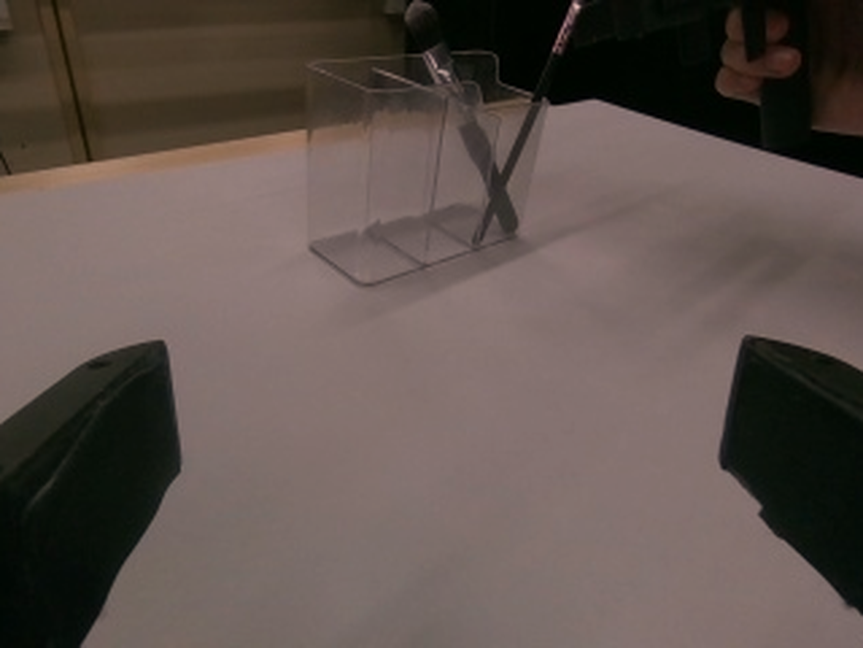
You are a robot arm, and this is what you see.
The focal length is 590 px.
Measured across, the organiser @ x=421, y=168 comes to 0.130 meters.
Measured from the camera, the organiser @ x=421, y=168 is 0.288 meters away.
